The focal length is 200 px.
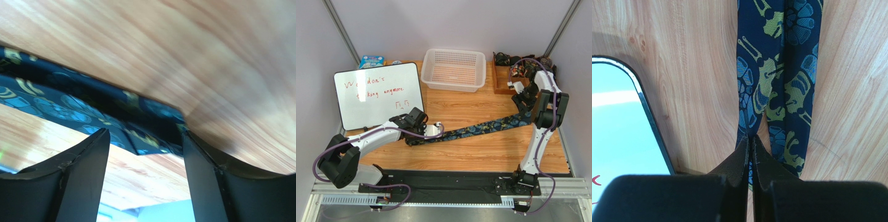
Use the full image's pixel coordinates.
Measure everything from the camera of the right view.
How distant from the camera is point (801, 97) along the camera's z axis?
141 millimetres

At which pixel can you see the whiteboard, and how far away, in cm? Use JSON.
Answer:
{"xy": [599, 138], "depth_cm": 18.5}

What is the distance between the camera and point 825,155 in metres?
0.174

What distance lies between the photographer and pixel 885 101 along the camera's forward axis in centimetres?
13.3

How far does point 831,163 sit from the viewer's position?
0.582 ft

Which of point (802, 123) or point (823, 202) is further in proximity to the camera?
point (802, 123)

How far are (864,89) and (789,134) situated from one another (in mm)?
64

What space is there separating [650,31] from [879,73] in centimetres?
17.4

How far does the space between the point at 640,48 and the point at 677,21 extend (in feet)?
0.157

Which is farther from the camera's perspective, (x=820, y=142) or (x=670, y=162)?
(x=670, y=162)

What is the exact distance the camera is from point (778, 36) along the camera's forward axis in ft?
0.360

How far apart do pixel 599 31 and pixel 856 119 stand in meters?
0.229

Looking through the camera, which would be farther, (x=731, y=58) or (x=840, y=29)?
(x=731, y=58)

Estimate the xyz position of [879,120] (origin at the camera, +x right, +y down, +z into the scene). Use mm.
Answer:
(104, 7, 141)

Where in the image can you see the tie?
(784, 69)

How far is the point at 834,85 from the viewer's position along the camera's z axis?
0.456 ft

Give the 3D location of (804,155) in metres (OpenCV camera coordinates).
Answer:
(0.055, 0.038, 0.167)

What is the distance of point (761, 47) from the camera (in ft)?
0.382

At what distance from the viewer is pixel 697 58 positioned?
16.5 cm
